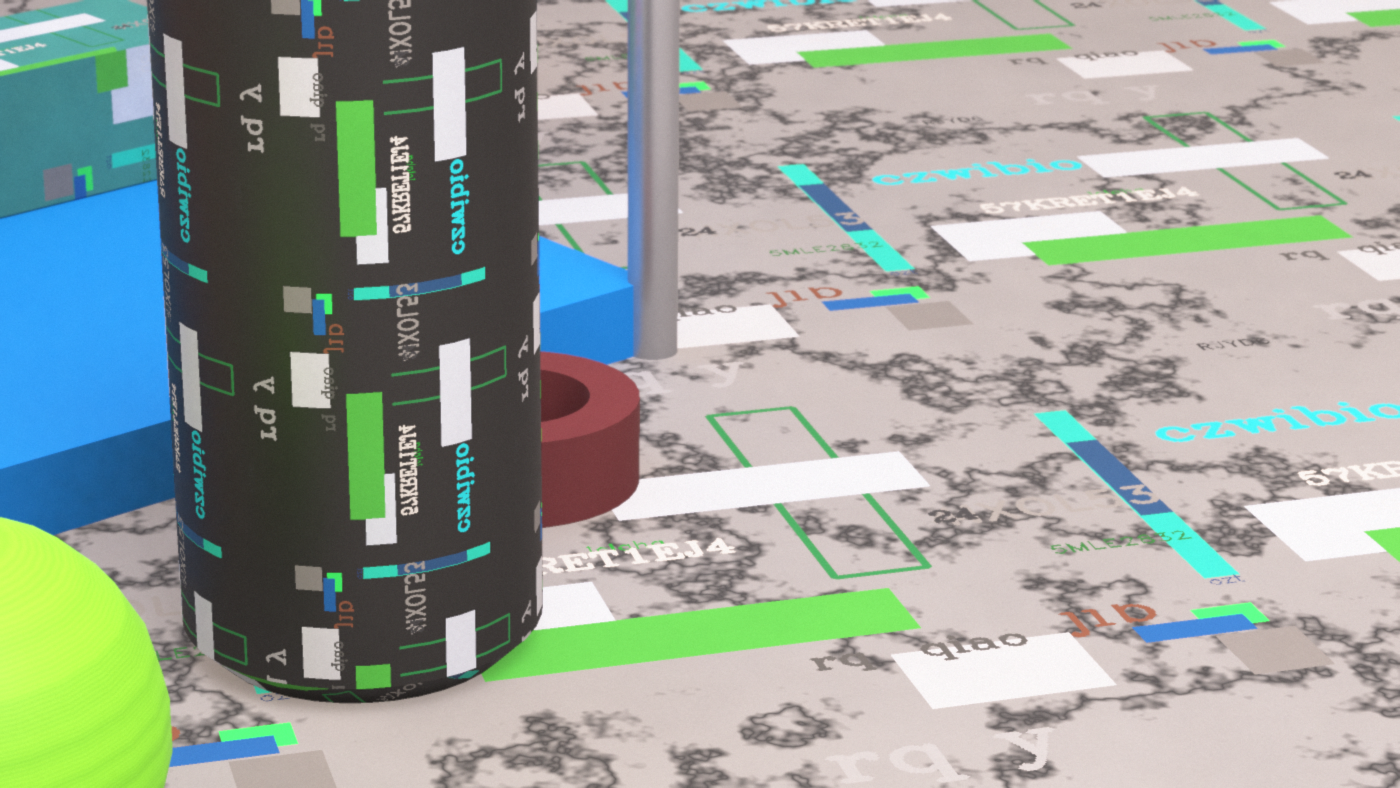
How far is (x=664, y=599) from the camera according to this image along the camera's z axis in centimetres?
61.9

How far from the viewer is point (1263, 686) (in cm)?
58.6

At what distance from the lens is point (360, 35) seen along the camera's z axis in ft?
1.721

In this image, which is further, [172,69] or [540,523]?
[540,523]

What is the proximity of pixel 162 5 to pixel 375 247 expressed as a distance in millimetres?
55

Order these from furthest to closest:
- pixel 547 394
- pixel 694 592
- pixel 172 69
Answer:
pixel 547 394 > pixel 694 592 > pixel 172 69

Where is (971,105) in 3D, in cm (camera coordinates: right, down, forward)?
(8.0, -8.5, 93.5)

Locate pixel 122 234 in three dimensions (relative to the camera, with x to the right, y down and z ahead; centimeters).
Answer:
(-13.9, -3.8, 76.5)

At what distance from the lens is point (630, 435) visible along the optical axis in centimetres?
65.9

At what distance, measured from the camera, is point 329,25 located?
20.61 inches

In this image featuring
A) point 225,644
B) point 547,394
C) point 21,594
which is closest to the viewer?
point 21,594

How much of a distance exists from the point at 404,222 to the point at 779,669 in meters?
0.116

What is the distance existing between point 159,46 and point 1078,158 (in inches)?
15.66

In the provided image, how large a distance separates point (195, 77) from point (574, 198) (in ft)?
1.047

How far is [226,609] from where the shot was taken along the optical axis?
572 mm

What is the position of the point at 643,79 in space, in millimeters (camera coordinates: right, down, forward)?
(-13, -71, 714)

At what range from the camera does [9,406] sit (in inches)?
26.05

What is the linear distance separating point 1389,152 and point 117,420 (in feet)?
1.323

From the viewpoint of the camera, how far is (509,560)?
0.577m

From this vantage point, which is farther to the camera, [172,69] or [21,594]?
[172,69]

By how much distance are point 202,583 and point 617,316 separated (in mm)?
181

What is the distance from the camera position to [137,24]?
2.639 ft

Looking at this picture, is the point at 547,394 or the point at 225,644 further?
the point at 547,394
